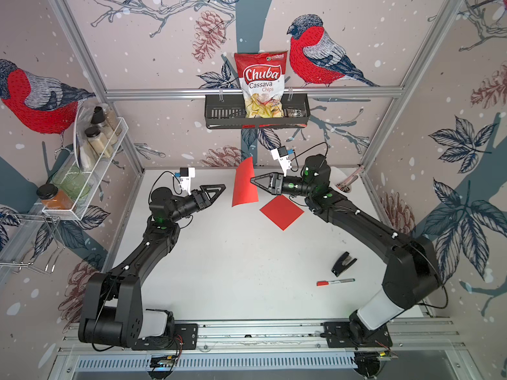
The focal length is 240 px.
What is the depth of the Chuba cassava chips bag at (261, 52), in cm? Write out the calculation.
Actual span ~ 17.9 cm
Opposite edges: (235, 53), (287, 51)
Span in the image = sqrt((287 - 235)**2 + (53 - 51)**2) = 52 px
Distance = focal length * actual span / span in the image = 240 * 17.9 / 52 = 82.6 cm
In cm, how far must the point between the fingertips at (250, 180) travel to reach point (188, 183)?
19.3
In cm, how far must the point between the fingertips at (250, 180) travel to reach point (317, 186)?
20.4
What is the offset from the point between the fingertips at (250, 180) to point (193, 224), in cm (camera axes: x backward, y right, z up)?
0.6, -17.8, -13.7
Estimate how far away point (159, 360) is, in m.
0.718
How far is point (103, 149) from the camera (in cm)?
78.7
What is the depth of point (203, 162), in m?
1.262
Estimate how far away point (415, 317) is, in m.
0.795
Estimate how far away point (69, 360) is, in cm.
71.3
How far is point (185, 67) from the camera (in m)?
0.906
